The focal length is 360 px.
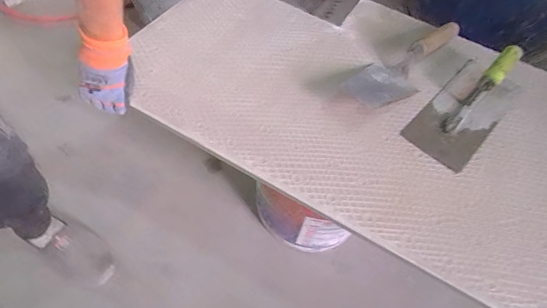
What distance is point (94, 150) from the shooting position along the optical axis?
0.97 m

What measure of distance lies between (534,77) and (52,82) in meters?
1.20

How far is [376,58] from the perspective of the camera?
0.67 meters

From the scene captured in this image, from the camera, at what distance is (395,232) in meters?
0.48

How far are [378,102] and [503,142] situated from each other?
201mm

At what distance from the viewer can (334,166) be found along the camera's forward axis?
0.54 m

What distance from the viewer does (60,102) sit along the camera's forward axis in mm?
1044

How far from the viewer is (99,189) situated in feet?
2.95

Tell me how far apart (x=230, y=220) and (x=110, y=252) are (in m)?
0.27

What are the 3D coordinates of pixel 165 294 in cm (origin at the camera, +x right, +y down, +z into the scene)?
(-23.2, 30.0, 78.1)

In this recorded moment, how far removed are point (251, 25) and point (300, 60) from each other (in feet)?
0.42

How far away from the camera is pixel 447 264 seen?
0.46 metres

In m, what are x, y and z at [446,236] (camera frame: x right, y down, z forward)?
(0.228, 0.109, 0.480)

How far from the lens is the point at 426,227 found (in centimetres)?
48.8

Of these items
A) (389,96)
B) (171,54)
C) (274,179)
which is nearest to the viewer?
(274,179)

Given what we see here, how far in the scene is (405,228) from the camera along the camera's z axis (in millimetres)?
485

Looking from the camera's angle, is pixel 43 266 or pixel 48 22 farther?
pixel 48 22

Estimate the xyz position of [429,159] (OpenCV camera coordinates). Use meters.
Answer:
(0.235, 0.008, 0.550)

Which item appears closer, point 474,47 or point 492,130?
point 492,130

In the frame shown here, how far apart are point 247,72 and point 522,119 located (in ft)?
1.51

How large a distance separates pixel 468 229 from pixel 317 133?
24.9 centimetres

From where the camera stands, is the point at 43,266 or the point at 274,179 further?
the point at 43,266

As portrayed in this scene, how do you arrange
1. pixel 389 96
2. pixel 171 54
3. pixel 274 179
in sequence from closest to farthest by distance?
1. pixel 274 179
2. pixel 389 96
3. pixel 171 54
